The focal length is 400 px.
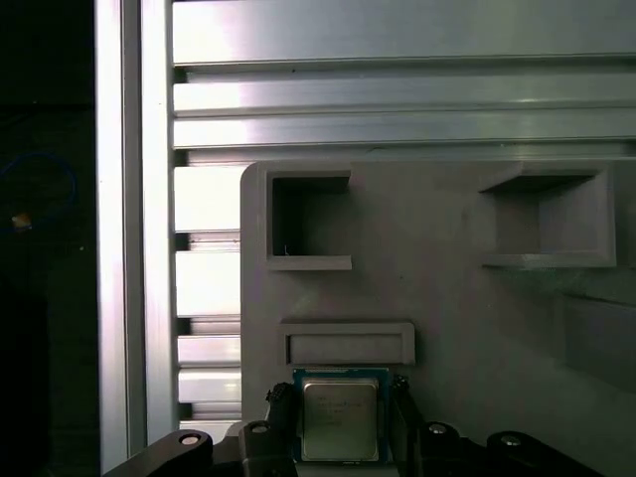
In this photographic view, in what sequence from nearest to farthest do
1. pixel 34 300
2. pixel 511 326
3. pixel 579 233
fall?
1. pixel 579 233
2. pixel 511 326
3. pixel 34 300

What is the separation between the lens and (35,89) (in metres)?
1.051

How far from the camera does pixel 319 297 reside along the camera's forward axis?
178mm

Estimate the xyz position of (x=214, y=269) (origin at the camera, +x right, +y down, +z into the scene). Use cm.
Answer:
(-4.8, 1.2, 18.6)

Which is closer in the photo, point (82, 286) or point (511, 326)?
point (511, 326)

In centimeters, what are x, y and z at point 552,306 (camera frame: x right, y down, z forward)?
(10.6, 2.8, 17.7)

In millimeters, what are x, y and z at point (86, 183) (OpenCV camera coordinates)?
(-615, -162, 1045)

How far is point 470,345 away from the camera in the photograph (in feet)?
0.581

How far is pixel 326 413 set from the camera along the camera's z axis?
0.151m

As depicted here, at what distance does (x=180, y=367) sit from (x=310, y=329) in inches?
2.74

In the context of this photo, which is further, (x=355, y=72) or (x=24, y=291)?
(x=24, y=291)

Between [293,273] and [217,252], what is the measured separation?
0.126 ft

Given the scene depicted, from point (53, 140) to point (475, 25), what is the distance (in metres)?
1.179

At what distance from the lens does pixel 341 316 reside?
0.178 m

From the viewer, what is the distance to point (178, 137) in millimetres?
188

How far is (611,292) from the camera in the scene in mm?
177

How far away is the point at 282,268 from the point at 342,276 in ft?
0.149

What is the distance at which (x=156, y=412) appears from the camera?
0.187 m

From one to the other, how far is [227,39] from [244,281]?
116 millimetres

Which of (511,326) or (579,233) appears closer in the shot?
(579,233)

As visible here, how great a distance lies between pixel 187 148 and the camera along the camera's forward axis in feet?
0.620

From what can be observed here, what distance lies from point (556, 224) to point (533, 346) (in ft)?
0.184

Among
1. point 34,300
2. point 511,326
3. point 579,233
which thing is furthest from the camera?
point 34,300
